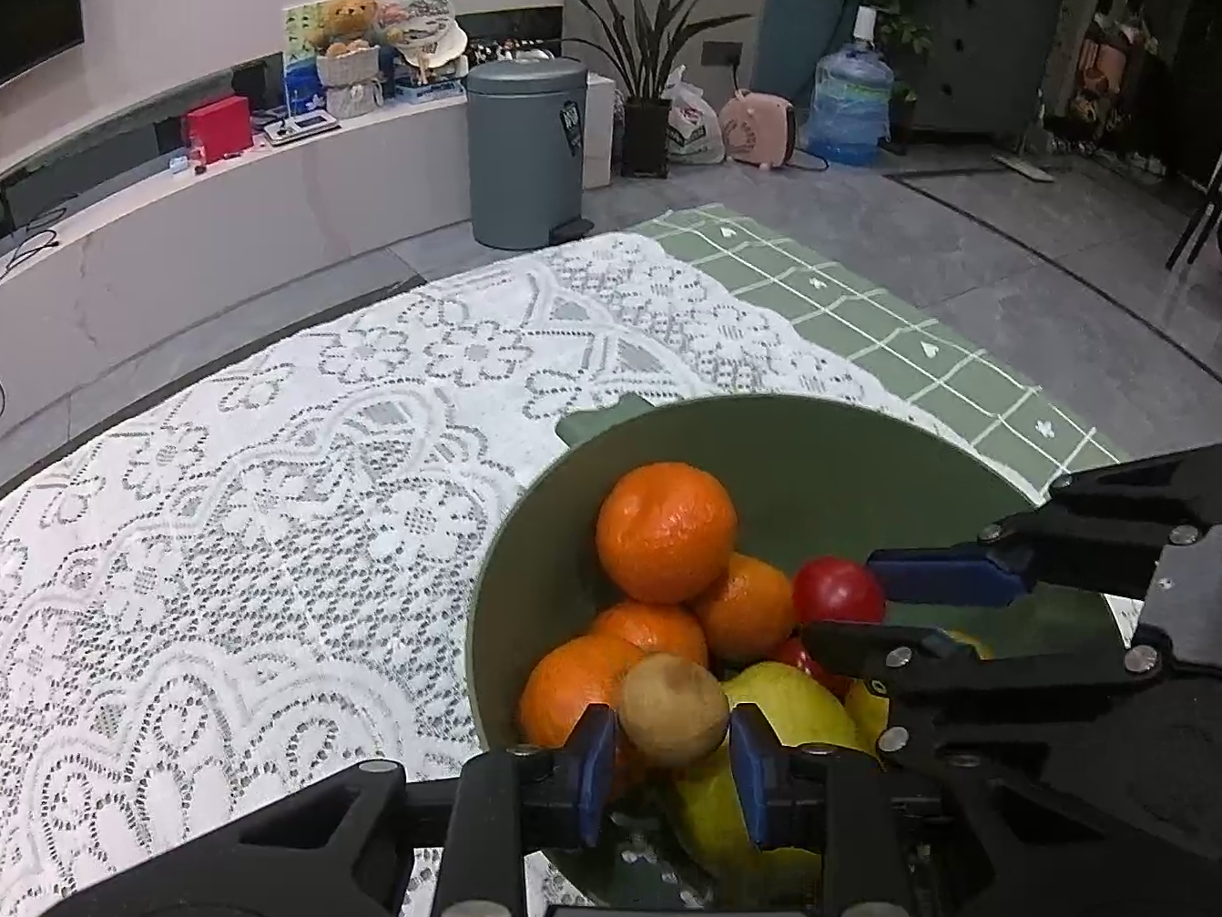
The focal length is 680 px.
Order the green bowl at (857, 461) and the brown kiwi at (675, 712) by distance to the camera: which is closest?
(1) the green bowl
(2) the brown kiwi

2

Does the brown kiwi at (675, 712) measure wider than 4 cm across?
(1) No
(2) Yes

1

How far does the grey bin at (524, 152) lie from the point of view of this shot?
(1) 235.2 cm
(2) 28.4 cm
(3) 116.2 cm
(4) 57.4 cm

3

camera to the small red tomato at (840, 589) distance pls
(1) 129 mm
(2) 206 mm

2

